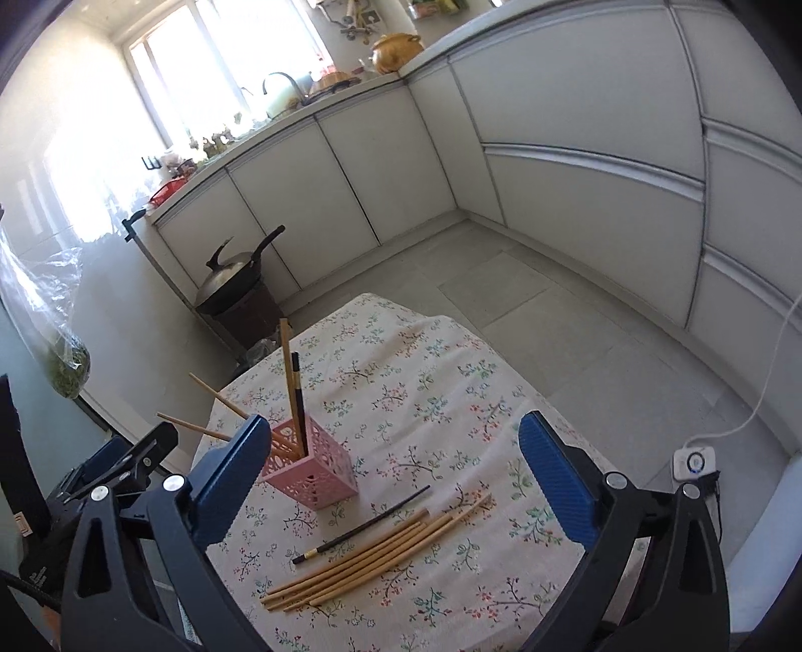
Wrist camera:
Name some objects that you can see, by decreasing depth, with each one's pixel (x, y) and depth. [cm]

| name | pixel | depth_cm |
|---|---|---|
| red plastic basket | [169, 188] | 97.4 |
| black wok | [229, 280] | 91.8 |
| clear plastic bag | [260, 350] | 90.8 |
| pink plastic basket | [323, 478] | 30.9 |
| wooden chopstick | [402, 537] | 27.5 |
| wooden chopstick | [404, 551] | 26.4 |

